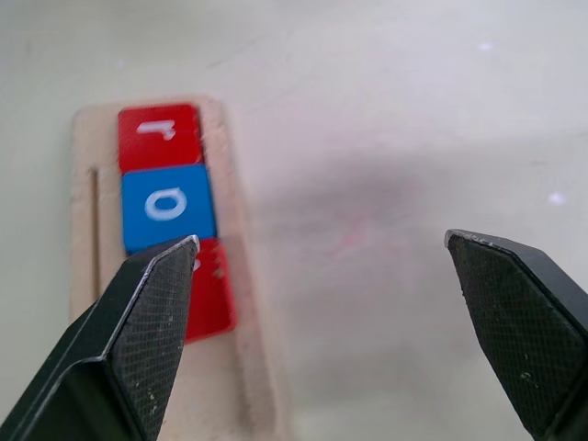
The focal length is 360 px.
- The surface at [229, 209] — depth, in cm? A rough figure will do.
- 14 cm
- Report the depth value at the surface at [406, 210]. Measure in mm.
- 140 mm
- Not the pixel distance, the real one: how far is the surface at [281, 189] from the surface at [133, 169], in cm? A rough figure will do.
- 6 cm
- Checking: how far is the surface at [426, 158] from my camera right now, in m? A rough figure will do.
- 0.15 m
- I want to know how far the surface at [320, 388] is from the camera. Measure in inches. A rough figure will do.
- 4 in
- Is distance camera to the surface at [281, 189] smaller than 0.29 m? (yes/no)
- Yes
